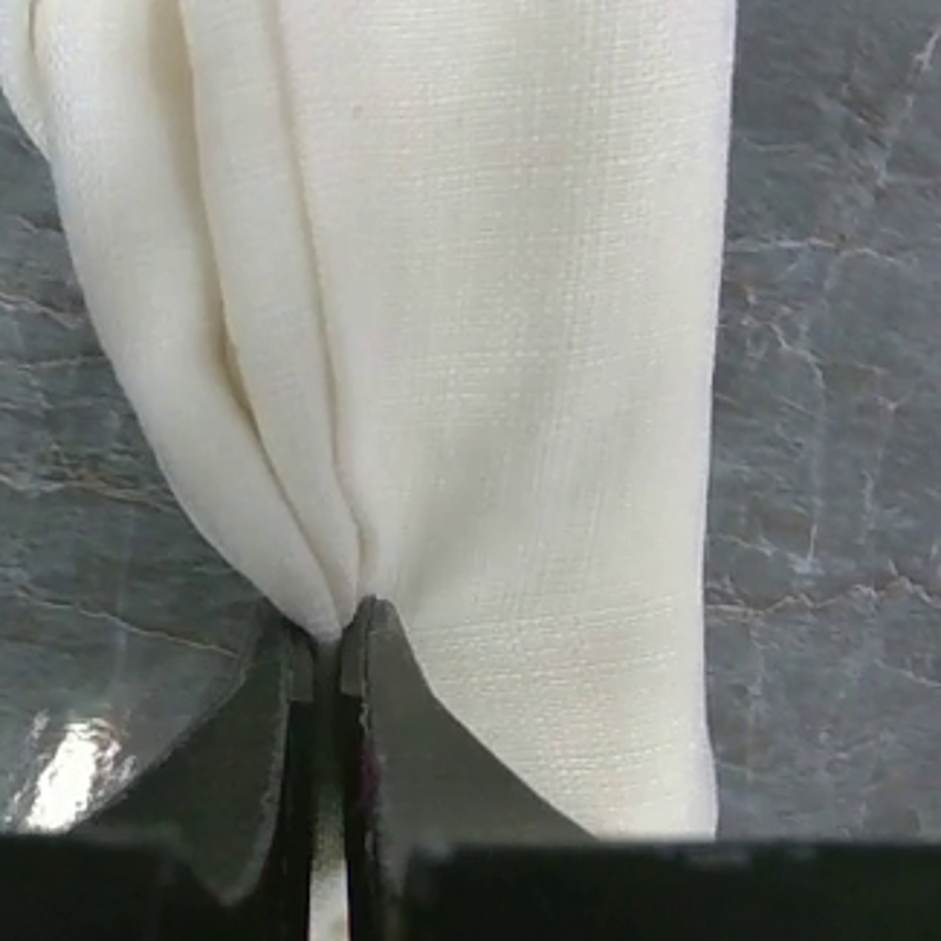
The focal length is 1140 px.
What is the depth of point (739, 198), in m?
0.162
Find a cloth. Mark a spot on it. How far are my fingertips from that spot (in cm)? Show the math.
Where the fingertips would meet: pixel (333, 627), depth ≈ 14.9 cm
Cloth: pixel (363, 53), depth ≈ 12.5 cm
Ahead = object depth - fingertip depth = 12.5 - 14.9 = -2.4 cm
Right of the fingertips ≈ 0.4 cm
Down from the fingertips ≈ -6.7 cm
Straight-line distance = √(ahead² + right² + down²) = √((-2.4)² + 0.4² + (-6.7)²) = 7.1 cm
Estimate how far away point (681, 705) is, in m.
0.168
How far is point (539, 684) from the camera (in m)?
0.157
